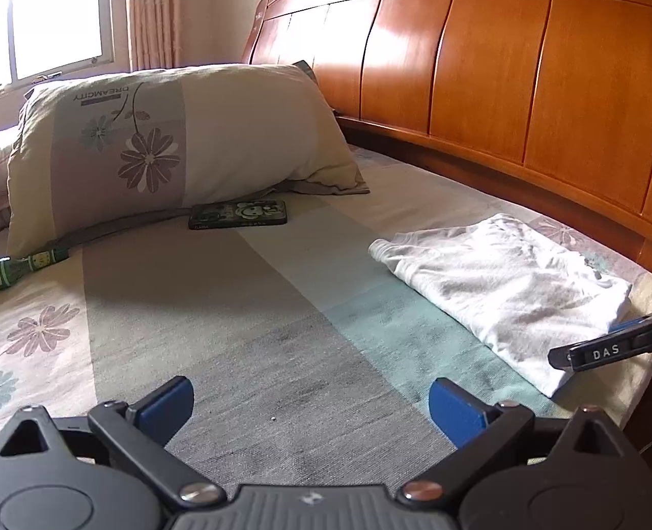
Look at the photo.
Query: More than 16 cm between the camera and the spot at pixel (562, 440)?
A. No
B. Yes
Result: A
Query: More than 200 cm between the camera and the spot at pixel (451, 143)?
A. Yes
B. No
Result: B
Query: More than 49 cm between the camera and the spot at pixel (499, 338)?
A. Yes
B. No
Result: B
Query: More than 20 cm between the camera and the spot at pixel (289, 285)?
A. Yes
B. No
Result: A
